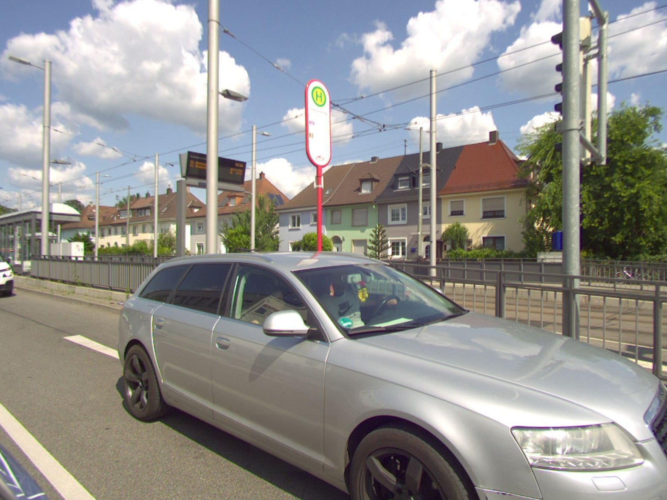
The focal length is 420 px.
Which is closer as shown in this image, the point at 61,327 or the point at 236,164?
the point at 61,327

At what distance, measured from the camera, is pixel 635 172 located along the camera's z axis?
870 inches

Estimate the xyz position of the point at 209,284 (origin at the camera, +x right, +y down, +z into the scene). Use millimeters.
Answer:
(-1123, 304, 3860)

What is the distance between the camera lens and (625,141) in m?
23.9

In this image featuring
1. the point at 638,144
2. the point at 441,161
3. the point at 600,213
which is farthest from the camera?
the point at 441,161

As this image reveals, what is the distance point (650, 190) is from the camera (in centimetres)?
2073

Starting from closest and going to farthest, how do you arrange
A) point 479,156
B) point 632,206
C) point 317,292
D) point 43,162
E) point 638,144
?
point 317,292, point 43,162, point 632,206, point 638,144, point 479,156

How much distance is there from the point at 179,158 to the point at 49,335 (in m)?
4.60

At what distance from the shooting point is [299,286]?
417 cm

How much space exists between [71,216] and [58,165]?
7.80 feet

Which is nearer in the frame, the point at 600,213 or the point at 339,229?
the point at 600,213

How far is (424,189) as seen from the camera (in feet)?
118

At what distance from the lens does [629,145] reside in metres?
23.1

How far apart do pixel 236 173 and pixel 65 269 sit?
330 inches

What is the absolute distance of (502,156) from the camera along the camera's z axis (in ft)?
112

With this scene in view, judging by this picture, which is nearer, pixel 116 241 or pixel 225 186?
pixel 225 186

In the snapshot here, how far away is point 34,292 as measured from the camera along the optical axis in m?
15.3

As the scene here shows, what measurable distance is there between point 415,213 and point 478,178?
5.67 metres

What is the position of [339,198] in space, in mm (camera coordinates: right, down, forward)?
(569, -4858, 41642)

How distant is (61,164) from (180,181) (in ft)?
36.7

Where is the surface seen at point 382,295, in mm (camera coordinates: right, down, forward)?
(440, 398, 3851)

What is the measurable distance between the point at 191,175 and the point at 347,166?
3728cm

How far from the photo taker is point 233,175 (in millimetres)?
10976
